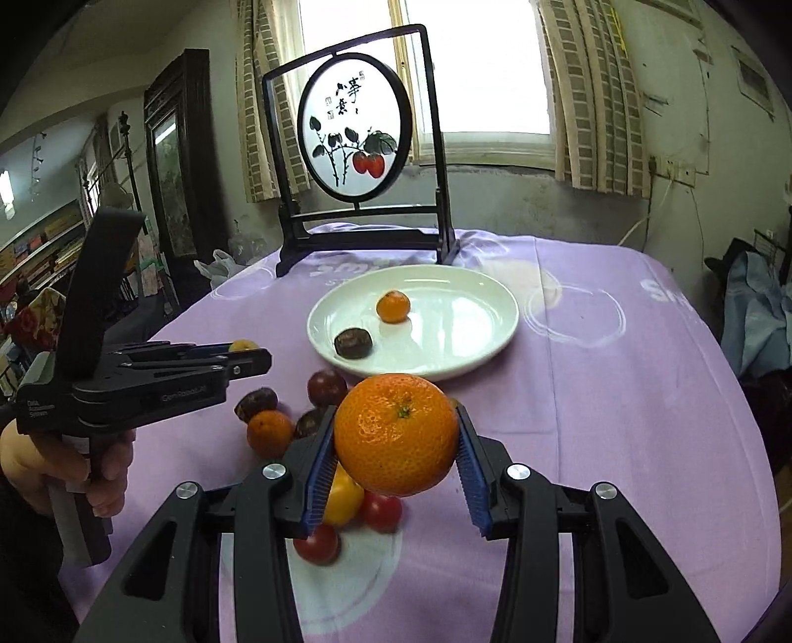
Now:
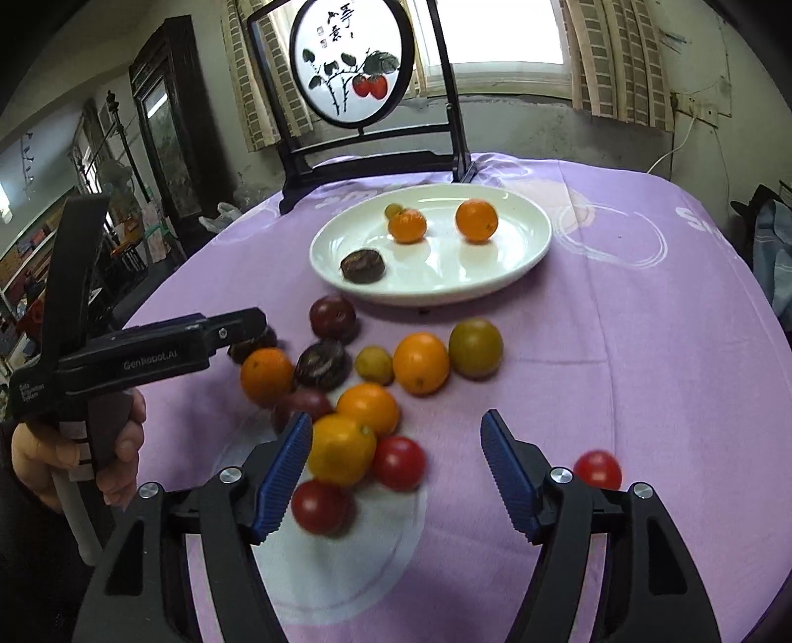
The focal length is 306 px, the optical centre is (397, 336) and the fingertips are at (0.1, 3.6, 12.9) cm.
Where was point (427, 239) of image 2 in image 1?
[410, 317]
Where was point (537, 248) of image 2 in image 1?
[505, 333]
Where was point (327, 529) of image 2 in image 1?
[322, 558]
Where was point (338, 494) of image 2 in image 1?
[332, 532]
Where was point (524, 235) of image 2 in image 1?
[494, 320]
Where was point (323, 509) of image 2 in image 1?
[320, 542]
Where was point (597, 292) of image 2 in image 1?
[555, 370]
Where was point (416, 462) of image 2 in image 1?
[395, 509]
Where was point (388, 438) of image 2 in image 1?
[373, 492]
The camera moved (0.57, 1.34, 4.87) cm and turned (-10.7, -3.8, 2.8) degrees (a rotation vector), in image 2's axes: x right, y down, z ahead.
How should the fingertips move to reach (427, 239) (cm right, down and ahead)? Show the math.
In image 1: (410, 317)
Lens distortion: too large to triangulate
Estimated depth ~ 33.0 cm
Right of the camera ~ 3.3 cm
Down from the camera ~ -11.0 cm
Offset = (right, down, depth) - fingertips = (3.3, -11.0, 33.0) - (0.1, 3.6, 12.9) = (3.2, -14.6, 20.1) cm
Between the fingers? no
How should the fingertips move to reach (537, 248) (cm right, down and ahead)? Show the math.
In image 1: (505, 333)
Lens distortion: too large to triangulate
Estimated depth ~ 24.9 cm
Right of the camera ~ 12.7 cm
Down from the camera ~ -8.0 cm
Offset = (right, down, depth) - fingertips = (12.7, -8.0, 24.9) - (0.1, 3.6, 12.9) = (12.6, -11.6, 12.0) cm
Between the fingers? no
